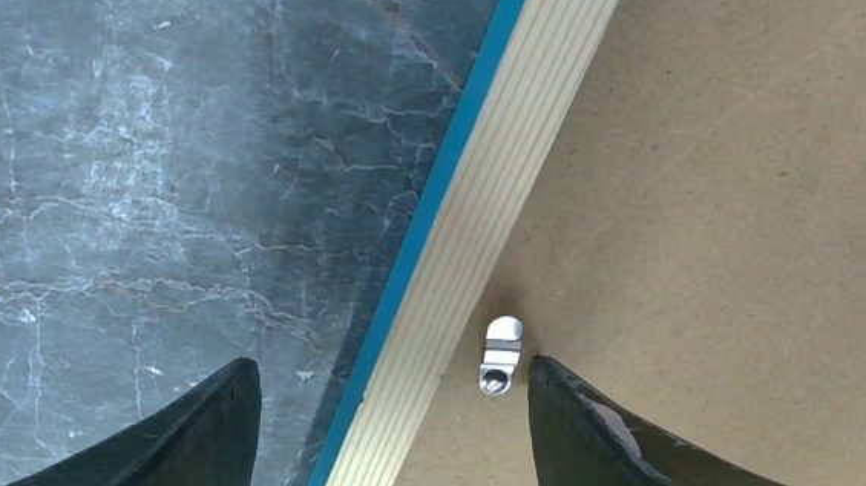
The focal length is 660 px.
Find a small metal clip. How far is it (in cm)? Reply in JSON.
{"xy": [498, 356], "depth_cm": 15.1}
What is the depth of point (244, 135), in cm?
13.5
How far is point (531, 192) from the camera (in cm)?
13.7
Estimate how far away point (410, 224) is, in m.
0.144
